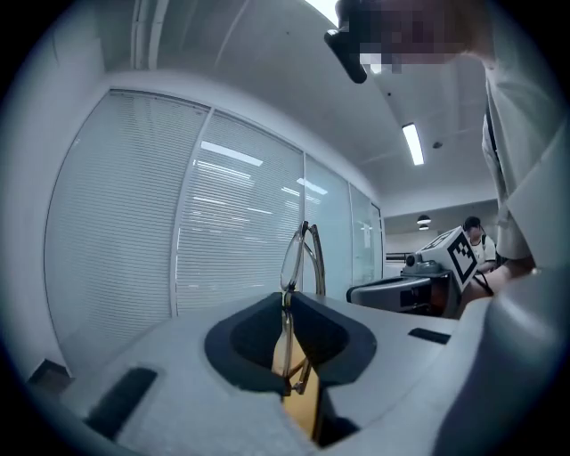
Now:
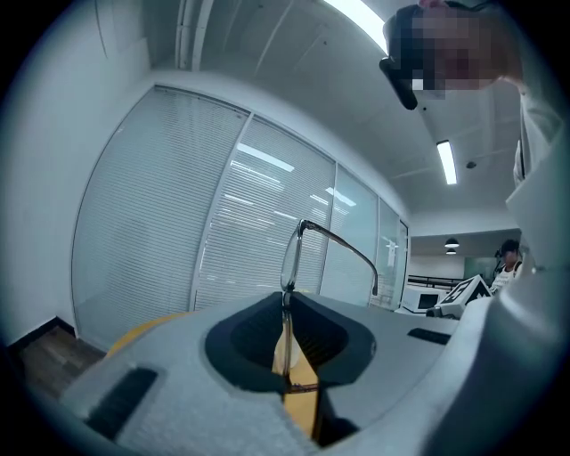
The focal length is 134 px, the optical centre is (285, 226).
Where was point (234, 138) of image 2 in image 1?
[196, 136]
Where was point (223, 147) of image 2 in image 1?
[186, 147]
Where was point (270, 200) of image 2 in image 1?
[241, 198]
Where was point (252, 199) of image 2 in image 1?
[223, 198]
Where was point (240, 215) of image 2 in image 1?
[212, 217]
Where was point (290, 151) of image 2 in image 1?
[257, 145]
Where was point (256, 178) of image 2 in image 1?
[224, 176]
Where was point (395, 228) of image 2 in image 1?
[368, 211]
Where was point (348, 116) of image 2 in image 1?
[314, 106]
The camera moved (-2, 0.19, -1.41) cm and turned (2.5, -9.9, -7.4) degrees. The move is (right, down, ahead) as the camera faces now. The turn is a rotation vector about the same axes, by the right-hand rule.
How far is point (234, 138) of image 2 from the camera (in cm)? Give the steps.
Match in image 1: (196, 136)
Lens distortion: too large to triangulate
Depth by eye ≈ 93.4 cm
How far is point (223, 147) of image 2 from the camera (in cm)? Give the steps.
Match in image 1: (186, 147)
Lens distortion: too large to triangulate
Depth by eye ≈ 89.3 cm
